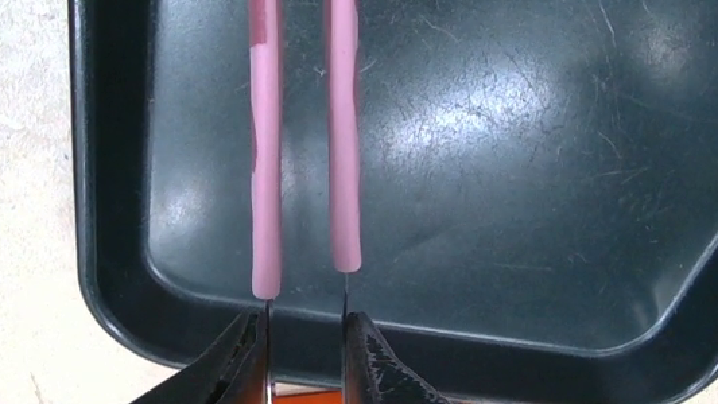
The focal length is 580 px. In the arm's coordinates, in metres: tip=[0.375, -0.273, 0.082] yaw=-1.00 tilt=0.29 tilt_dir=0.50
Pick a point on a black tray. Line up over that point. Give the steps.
Black tray: pixel (633, 62)
Where the gripper would land: (312, 202)
Offset right in the image ≈ 0.100 m
Offset up in the image ≈ 0.050 m
Image right, in the arm's axes = (cos(yaw), sin(yaw)) = (cos(-1.00), sin(-1.00)) = (0.540, -0.841)
Image up, in the arm's axes = (-sin(yaw), cos(yaw)) = (0.841, 0.540)
Move = offset right × image right + offset up × image up = 0.100 × (0.540, -0.841) + 0.050 × (0.841, 0.540) = (0.096, -0.057) m
Goal = tip + move = (0.375, -0.273) + (0.096, -0.057) = (0.471, -0.330) m
Length of the move = √(0.096² + (-0.057)²) = 0.112 m
Lined up already (within 0.02 m)? 0.112 ≥ 0.02, so no
